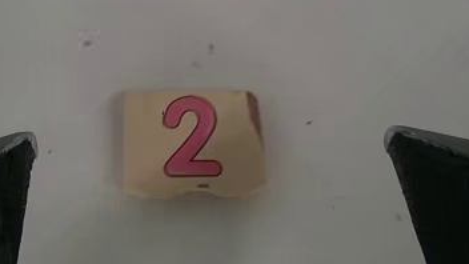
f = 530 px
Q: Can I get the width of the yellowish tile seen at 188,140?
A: Roughly 3.2 cm
